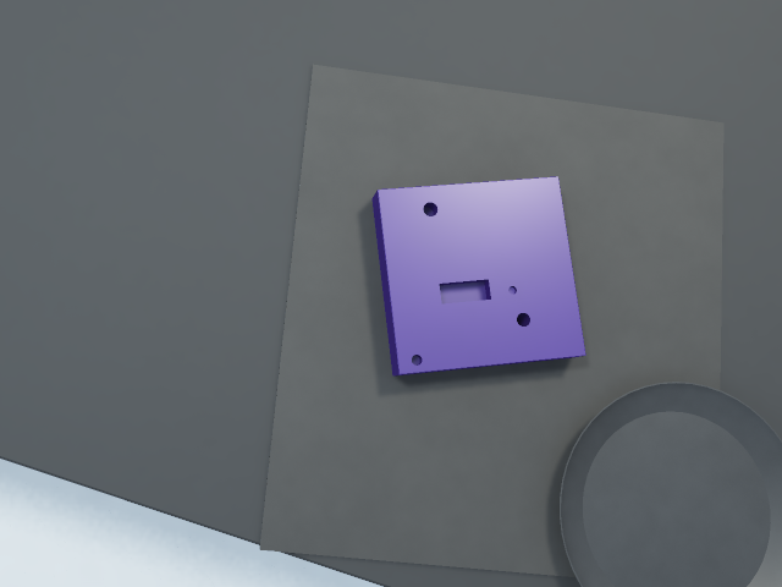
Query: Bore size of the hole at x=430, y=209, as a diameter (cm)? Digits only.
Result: 1
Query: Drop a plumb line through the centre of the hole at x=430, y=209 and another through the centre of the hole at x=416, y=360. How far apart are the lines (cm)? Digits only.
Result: 12
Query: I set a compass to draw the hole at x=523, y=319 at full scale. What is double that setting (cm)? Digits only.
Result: 1
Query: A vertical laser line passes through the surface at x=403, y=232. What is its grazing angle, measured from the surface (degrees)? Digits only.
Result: 90
